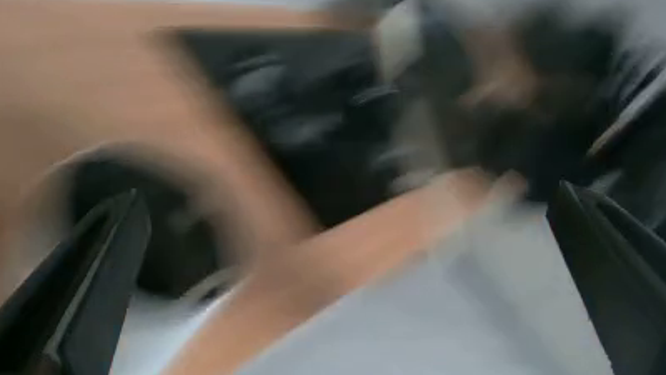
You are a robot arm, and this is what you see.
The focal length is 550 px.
Question: Is the surface at column 198, row 25 further away from the camera than the surface at column 122, row 64? (Y/N)
Answer: Y

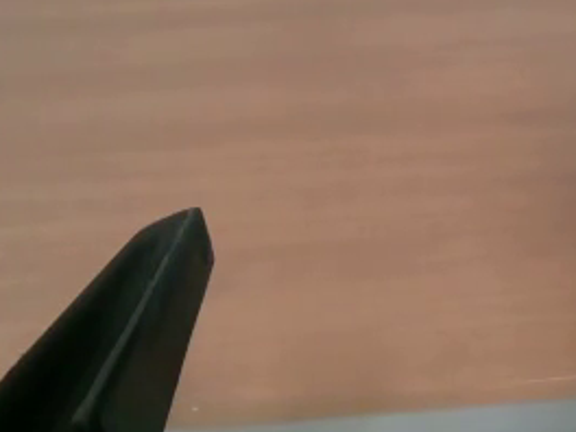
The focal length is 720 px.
Question: Is the surface at column 160, row 77 further away from the camera than the surface at column 502, row 273? (Y/N)
Answer: Y

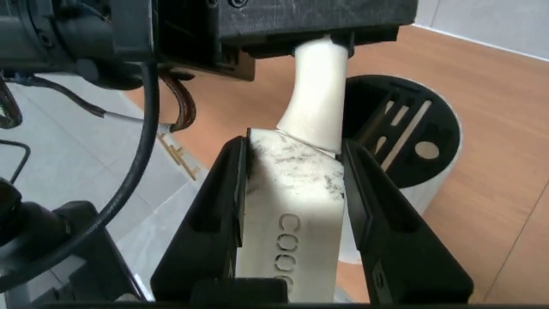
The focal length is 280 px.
Question: Is the surface at column 535, row 131 further away from the camera than the surface at column 322, row 112? (Y/N)
Answer: Y

